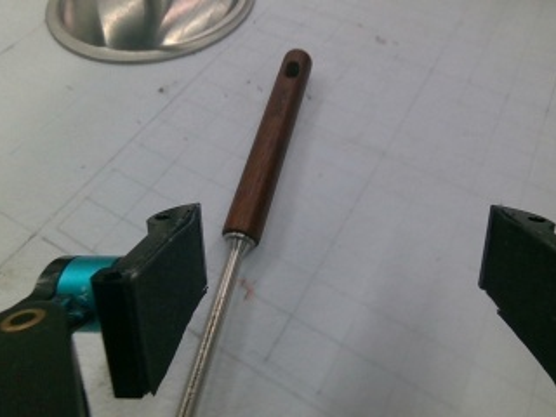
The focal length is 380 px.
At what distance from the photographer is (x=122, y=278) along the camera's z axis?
0.07 meters

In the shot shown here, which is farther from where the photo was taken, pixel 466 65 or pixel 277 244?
pixel 466 65

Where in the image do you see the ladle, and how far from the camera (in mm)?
[264,164], 181 mm

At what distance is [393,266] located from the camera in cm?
16.5

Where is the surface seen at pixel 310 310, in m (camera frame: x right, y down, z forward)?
(0.014, 0.043, 0.158)

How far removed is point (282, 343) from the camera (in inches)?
5.97

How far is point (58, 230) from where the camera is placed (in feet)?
0.61

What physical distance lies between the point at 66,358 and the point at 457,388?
0.450 feet

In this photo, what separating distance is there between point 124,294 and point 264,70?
0.655 ft

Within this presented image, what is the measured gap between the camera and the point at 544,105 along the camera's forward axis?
211mm

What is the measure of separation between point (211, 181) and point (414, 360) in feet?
0.41

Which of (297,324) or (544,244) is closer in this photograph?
(544,244)

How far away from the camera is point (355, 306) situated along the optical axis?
6.18 inches

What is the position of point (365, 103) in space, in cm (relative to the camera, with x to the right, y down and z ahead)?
(5.2, -6.2, 21.9)

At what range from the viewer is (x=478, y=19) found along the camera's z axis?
25.6 centimetres

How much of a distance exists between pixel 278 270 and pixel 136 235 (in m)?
0.07

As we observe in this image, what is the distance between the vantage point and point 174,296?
3.23 inches

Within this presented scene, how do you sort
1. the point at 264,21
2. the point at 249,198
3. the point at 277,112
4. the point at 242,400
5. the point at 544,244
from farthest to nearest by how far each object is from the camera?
1. the point at 264,21
2. the point at 277,112
3. the point at 249,198
4. the point at 242,400
5. the point at 544,244
